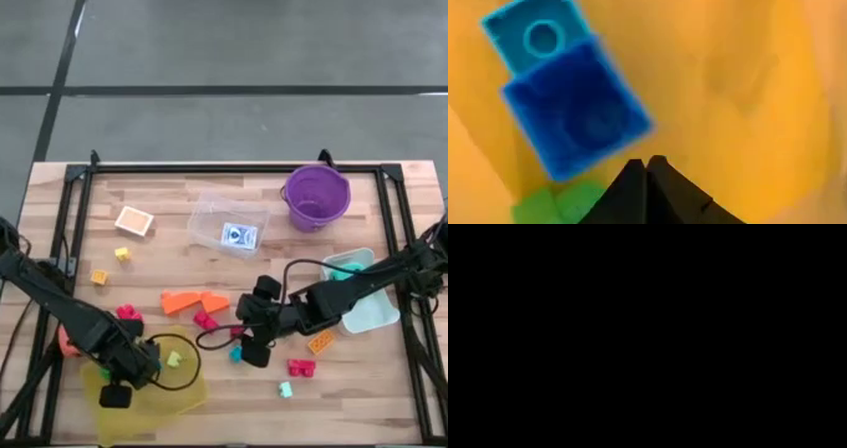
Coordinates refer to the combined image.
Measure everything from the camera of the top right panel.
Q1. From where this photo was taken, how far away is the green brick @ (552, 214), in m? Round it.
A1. 0.14

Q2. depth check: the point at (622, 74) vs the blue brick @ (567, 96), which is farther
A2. point at (622, 74)

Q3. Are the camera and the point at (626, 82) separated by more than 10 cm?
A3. Yes

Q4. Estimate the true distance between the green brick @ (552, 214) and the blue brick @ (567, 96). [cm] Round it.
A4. 5

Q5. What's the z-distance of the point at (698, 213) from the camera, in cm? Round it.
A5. 7

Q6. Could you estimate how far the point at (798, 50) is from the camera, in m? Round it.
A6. 0.18

